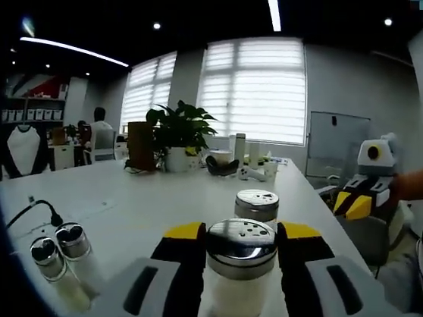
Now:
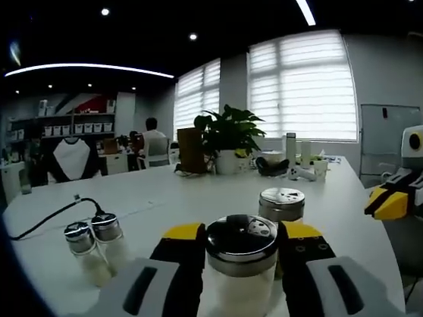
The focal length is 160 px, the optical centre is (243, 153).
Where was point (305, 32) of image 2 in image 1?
[267, 37]
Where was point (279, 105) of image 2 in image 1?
[229, 105]
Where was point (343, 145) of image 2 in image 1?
[289, 147]
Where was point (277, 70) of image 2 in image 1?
[232, 70]
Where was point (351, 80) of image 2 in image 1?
[304, 87]
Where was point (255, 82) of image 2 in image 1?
[208, 79]
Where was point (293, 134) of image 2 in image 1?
[243, 135]
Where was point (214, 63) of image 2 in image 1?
[170, 56]
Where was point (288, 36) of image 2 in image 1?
[249, 38]
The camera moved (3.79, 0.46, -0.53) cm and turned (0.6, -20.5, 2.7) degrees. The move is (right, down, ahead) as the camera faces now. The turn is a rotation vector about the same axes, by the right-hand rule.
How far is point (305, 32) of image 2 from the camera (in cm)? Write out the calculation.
Match in image 1: (267, 37)
Lens distortion: too large to triangulate
Depth by eye: about 189.5 cm
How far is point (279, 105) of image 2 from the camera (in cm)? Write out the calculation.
Match in image 1: (229, 105)
Lens distortion: small
With the camera's turn undone = (229, 105) rotated by (-0.6, 20.5, -2.7) degrees = (285, 105)
Parallax in x = 285 - 279 = 6 px, too small to triangulate
Depth by eye: about 232.9 cm
